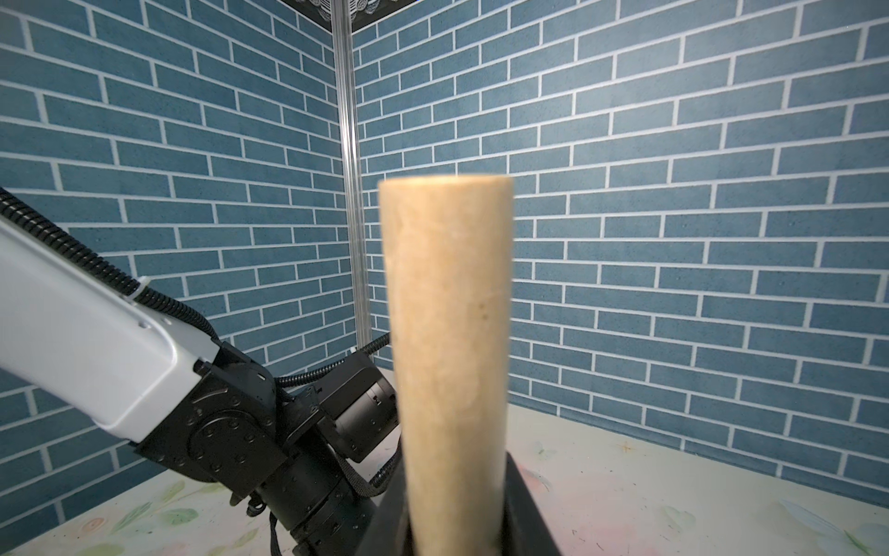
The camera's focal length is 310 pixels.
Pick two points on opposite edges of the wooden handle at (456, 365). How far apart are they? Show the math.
True span ≈ 2.2 cm
Endpoints: (394, 365), (507, 365)
Apparent span = 507 - 394 = 113 px
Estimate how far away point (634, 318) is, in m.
0.571
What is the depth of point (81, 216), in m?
0.459
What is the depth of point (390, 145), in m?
0.789
